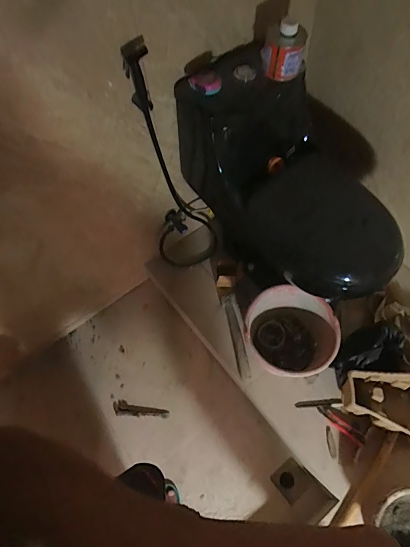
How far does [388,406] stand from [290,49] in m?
1.009

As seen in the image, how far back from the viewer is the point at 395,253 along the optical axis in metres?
0.981

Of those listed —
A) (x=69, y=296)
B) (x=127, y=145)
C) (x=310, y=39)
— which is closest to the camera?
(x=127, y=145)

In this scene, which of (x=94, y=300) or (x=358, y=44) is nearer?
(x=358, y=44)

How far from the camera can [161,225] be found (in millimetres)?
1352

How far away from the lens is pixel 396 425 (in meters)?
1.052

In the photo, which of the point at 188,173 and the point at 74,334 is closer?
the point at 188,173

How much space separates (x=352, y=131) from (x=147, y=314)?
0.937 metres

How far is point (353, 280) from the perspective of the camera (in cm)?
101.7

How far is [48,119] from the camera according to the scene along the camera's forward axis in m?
0.851

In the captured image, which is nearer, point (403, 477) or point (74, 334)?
point (403, 477)

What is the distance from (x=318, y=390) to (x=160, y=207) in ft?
2.549

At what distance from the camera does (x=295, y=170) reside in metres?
1.236

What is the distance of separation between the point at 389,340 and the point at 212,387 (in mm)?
603

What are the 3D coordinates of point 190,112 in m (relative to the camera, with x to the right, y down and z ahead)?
(-0.040, -0.444, 1.060)

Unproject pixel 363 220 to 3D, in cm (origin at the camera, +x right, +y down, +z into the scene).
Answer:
(42.3, -14.1, 102.5)

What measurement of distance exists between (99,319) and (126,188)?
0.549m

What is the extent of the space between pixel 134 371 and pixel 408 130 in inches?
46.48

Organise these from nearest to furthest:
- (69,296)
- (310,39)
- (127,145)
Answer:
(127,145)
(310,39)
(69,296)

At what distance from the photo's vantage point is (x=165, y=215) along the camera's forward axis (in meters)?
1.318

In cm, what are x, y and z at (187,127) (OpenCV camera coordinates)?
(-5.0, -41.8, 109.7)

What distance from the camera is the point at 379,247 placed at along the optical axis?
1.004m

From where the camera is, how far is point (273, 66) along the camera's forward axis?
0.989 metres
